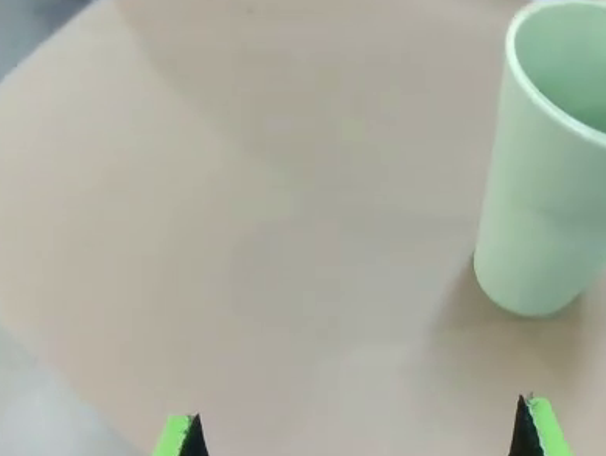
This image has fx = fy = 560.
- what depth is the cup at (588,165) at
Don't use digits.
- Seven inches
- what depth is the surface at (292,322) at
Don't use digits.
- Twelve inches
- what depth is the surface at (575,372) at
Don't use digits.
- Eleven inches
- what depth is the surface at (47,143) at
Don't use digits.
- Seventeen inches
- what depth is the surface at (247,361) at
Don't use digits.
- Twelve inches
